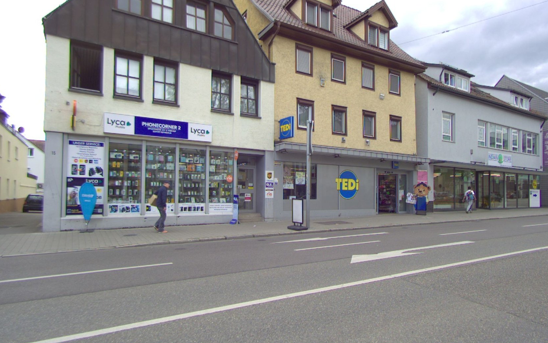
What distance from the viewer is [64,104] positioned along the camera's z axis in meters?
11.1

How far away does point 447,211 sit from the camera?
2044 cm

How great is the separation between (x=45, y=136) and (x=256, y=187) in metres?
8.37

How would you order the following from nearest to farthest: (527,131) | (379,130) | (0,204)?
1. (379,130)
2. (0,204)
3. (527,131)

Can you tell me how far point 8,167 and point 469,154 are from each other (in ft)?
118

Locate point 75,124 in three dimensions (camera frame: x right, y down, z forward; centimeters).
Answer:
(-677, -151, 1121)

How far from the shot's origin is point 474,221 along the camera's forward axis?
1516 centimetres

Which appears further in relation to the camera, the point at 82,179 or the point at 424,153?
the point at 424,153

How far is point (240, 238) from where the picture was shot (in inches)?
401

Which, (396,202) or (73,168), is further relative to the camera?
(396,202)

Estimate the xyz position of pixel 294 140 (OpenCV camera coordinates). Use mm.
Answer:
(993, -1435, 15959)

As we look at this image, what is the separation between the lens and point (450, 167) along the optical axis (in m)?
23.1

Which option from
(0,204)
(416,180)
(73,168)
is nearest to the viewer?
(73,168)

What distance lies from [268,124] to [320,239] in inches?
283

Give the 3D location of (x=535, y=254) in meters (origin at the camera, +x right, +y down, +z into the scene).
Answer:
(5.86, 1.77, 7.18)

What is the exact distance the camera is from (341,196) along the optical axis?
17298 mm

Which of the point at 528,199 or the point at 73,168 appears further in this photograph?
the point at 528,199

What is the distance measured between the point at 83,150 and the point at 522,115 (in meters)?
33.3

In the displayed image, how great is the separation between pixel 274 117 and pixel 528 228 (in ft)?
36.2

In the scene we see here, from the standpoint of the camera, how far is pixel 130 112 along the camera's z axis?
12.1 m

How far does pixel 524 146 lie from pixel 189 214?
30326 mm

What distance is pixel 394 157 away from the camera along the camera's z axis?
18.6 metres

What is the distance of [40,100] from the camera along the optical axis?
35.0 feet
